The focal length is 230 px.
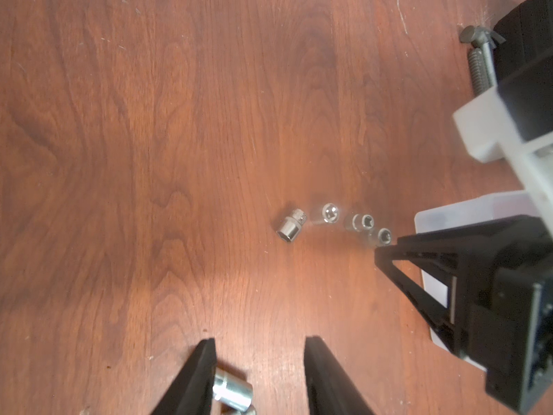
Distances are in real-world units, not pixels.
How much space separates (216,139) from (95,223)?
0.105 m

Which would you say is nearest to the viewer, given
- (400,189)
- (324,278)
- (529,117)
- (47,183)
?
(529,117)

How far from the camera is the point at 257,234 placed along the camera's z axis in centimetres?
19.5

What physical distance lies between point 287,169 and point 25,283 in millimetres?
199

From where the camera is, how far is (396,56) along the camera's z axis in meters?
0.285

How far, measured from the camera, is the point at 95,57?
16.3 centimetres

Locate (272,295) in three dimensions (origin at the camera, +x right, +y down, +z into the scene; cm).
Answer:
(-0.4, 6.9, 19.3)

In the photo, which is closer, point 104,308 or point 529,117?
point 529,117

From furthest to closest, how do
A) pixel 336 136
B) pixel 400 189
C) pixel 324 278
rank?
pixel 400 189
pixel 336 136
pixel 324 278

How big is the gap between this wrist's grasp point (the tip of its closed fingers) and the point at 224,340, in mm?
97

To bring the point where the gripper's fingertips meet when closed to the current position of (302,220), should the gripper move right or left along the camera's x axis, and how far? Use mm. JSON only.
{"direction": "right", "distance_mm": 27}

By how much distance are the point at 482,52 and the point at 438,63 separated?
0.076 meters

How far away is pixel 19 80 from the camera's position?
0.473 ft

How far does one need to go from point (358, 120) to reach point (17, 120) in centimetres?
27.8

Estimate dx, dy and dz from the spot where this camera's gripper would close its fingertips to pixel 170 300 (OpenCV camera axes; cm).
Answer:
(-7.1, 1.1, 6.9)

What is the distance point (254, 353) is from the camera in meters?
0.182

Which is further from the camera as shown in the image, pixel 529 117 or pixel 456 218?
pixel 456 218

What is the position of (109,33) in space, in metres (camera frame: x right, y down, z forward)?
(-0.125, -0.122, 0.169)

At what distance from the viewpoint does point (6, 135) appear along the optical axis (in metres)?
0.138

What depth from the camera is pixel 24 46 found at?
0.485 feet

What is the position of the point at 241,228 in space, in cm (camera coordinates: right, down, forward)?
(-3.0, 1.6, 19.0)

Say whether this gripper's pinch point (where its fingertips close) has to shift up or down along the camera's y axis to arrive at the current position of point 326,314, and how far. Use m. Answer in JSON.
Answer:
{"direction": "down", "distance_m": 0.037}

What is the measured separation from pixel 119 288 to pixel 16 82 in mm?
144

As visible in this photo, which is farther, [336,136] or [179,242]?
[336,136]

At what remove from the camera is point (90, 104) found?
0.158 metres

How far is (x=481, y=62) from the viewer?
1.080 feet

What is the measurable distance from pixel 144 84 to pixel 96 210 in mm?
96
